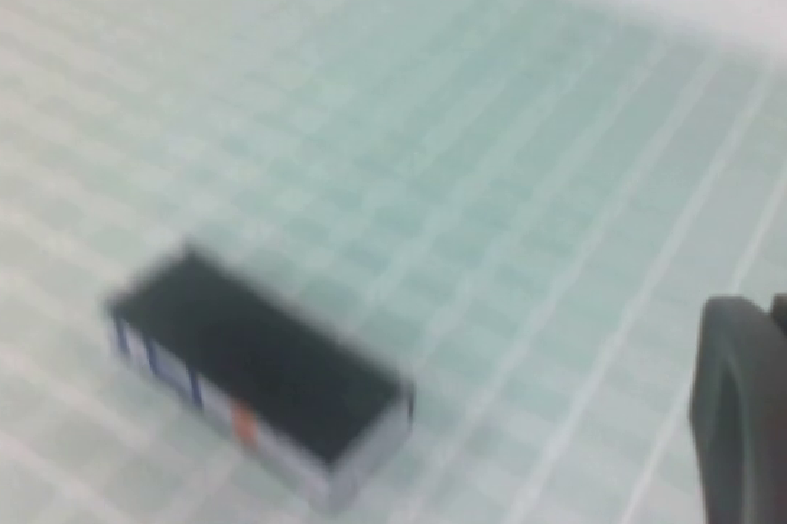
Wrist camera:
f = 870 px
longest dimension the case around 7.3 in
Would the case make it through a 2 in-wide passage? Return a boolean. false
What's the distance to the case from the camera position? around 19.3 in
